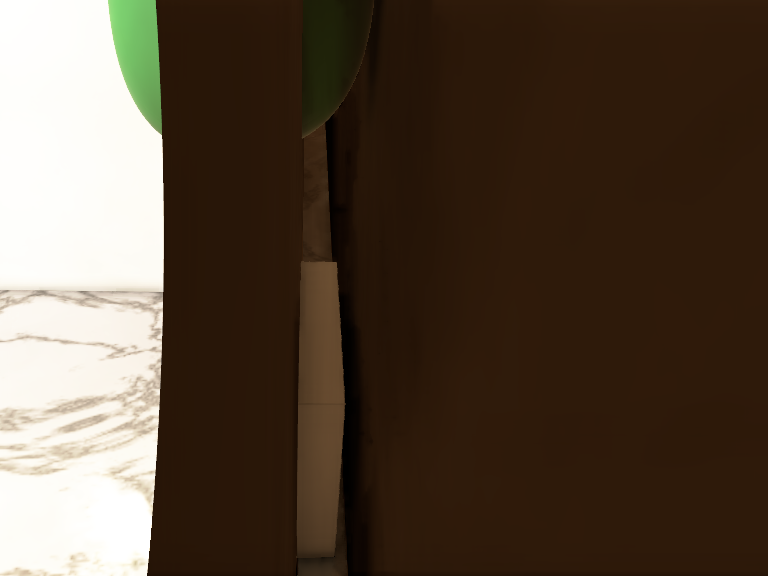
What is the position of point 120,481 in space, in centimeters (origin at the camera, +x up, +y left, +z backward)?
(-32.9, 44.7, -113.3)

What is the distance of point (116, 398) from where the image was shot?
1286mm

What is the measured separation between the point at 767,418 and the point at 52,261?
63.14 inches

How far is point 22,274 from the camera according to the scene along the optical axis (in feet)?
4.944

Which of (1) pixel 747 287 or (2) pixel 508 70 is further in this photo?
(2) pixel 508 70

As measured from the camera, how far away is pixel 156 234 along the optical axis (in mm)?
1478

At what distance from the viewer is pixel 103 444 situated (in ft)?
3.916

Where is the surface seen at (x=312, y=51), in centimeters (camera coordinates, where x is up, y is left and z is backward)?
(24.4, 7.4, -68.8)

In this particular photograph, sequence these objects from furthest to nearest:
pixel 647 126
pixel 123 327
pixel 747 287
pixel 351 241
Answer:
pixel 123 327 → pixel 351 241 → pixel 647 126 → pixel 747 287

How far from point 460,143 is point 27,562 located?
39.70 inches

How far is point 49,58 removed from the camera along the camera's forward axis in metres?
1.242

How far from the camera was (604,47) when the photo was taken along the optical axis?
0.171 metres

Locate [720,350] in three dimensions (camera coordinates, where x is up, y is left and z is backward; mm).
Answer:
(-11, -62, -122)

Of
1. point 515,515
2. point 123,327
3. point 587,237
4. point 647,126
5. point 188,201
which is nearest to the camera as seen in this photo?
point 188,201

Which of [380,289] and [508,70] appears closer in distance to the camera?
[508,70]

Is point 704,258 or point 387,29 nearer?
point 704,258

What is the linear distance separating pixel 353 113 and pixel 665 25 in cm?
95.2

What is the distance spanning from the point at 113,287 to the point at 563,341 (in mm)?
1515

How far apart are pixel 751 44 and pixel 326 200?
1915 millimetres

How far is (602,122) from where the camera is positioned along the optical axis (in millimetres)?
172

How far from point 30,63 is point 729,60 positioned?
1.387 metres

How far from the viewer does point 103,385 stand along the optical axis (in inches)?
51.61

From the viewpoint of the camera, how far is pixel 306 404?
2.786ft
